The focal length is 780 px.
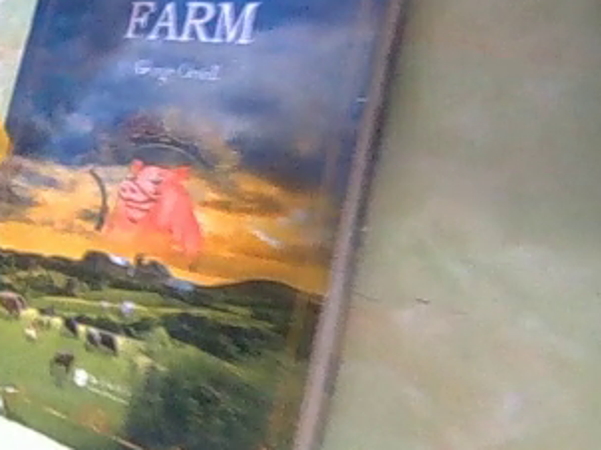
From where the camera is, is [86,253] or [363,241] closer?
[363,241]

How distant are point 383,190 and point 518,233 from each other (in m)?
0.041

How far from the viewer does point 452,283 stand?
0.685ft

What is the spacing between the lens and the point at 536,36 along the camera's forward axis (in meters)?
0.206

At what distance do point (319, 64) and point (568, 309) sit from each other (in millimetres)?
94

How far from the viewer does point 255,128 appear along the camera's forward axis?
22.6 cm

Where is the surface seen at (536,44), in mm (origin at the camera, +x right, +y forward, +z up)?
(64, 206, 49)

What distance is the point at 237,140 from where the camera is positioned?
0.753 ft

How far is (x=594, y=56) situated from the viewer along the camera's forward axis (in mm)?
198

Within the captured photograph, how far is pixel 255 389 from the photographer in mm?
213

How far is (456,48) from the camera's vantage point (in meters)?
0.217

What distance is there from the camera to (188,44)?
246mm

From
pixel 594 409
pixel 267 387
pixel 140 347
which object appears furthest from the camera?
pixel 140 347

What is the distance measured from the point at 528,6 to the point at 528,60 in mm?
16

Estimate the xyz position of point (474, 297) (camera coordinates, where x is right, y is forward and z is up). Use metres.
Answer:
(0.046, 0.205, -0.019)

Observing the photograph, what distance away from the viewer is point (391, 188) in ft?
0.727

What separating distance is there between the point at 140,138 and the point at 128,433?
0.091 m

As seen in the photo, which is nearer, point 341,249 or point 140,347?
point 341,249

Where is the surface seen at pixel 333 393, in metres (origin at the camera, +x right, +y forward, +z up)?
(0.010, 0.222, -0.047)

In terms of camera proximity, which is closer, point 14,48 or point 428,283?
point 428,283

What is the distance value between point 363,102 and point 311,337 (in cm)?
6.4

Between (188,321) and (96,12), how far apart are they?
0.381ft

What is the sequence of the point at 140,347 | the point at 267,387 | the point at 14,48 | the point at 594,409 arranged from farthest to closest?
the point at 14,48 → the point at 140,347 → the point at 267,387 → the point at 594,409
